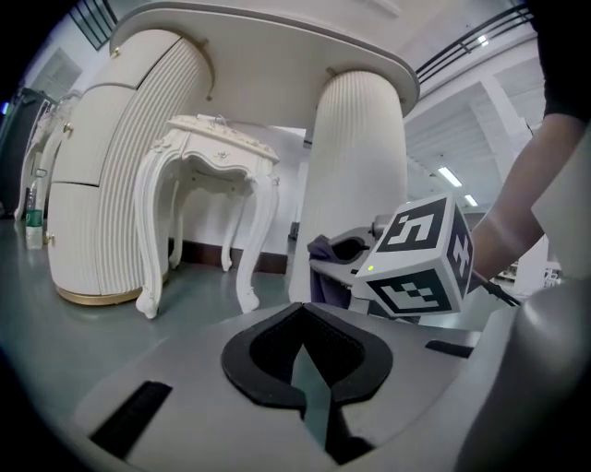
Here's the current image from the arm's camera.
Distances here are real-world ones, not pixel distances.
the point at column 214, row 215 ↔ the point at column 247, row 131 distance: 45.8 centimetres
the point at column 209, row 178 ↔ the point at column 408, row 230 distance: 62.7 centimetres
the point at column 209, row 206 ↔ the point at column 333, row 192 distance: 58.2 centimetres
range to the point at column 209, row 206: 58.7 centimetres
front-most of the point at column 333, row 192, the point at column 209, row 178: The point at column 333, row 192
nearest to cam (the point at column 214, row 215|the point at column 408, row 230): The point at column 408, row 230
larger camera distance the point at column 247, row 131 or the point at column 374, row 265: The point at column 247, row 131
